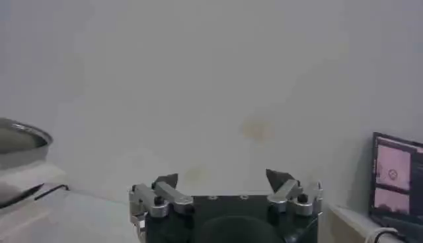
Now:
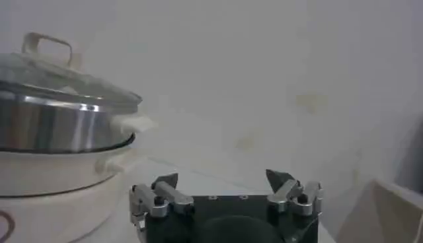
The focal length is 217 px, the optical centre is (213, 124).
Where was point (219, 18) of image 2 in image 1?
[160, 48]
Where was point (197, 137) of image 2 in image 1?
[143, 170]
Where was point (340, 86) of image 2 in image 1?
[285, 112]
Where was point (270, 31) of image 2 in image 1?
[212, 60]
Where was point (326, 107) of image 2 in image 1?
[274, 133]
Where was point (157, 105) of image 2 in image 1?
[100, 138]
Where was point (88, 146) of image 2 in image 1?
out of view
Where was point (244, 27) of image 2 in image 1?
[186, 56]
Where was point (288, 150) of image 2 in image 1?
[239, 179]
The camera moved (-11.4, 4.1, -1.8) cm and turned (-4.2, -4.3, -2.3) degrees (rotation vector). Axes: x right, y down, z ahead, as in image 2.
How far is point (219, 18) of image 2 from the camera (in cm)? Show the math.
Same point in image 1: (160, 48)
Lens distortion: small
Corrected for the turn = (160, 48) rotated by (4.2, 4.3, 2.3) degrees = (179, 29)
Shift in x = 179 − 219 = -40 px
Pixels from centre = 179 − 213 = -34 px
Depth = (focal length × move right − pixels from centre × move ahead) / shift = (217 × (-11.4) − (-34) × (-1.8)) / (-40) = (-2473.8 − 61.2) / (-40) = -2535 / (-40) = 63.4 cm
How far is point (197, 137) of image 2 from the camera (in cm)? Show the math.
Same point in image 1: (143, 170)
Lens distortion: small
Corrected for the turn = (143, 170) rotated by (4.2, 4.3, 2.3) degrees = (160, 150)
Shift in x = 160 − 197 = -37 px
Pixels from centre = 160 − 213 = -53 px
Depth = (focal length × move right − pixels from centre × move ahead) / shift = (217 × (-11.4) − (-53) × (-1.8)) / (-37) = (-2473.8 − 95.4) / (-37) = -2569.2 / (-37) = 69.4 cm
